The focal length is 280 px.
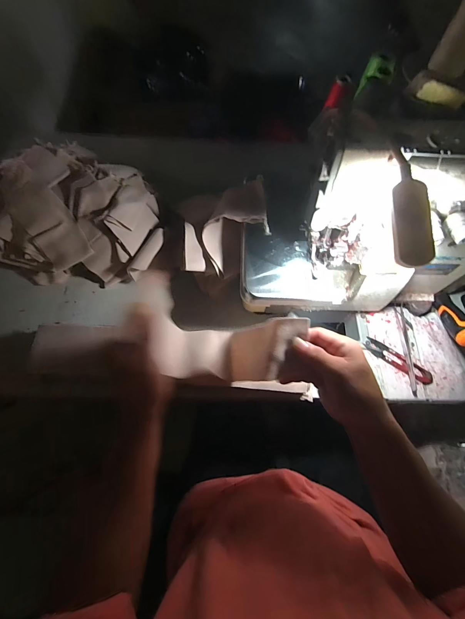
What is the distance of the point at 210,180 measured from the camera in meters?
1.329

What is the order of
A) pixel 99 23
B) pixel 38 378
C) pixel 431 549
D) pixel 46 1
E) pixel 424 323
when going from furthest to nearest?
pixel 99 23 > pixel 46 1 > pixel 424 323 > pixel 38 378 > pixel 431 549

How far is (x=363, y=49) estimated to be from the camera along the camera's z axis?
1.847m

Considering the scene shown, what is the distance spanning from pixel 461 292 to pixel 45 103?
1766 millimetres

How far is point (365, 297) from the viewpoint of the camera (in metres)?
0.409

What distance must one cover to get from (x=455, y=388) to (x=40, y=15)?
1.933 meters

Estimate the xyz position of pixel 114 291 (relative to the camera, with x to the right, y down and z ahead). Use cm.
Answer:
(-18.8, -2.9, 45.1)

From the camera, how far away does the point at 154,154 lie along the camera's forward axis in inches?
51.97

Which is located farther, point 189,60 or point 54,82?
point 189,60

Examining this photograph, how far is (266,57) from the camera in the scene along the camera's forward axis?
7.061 ft

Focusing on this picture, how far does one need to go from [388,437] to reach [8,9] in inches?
69.27

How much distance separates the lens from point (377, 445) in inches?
10.97

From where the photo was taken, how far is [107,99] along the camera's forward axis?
180.1 centimetres

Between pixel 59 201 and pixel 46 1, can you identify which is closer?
pixel 59 201

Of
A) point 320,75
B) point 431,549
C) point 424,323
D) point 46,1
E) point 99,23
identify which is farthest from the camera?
point 320,75

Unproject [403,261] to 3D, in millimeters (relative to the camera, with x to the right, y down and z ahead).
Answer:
(153, -43, 253)

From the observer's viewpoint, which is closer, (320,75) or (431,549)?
(431,549)

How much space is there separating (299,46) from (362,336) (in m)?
2.591

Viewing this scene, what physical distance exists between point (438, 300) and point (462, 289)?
2.55 inches

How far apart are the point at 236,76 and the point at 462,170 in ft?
8.496

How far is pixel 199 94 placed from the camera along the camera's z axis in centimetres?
170.3

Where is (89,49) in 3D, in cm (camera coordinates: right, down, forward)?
(-81.3, -147.8, 160.4)

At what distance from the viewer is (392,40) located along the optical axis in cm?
183.8
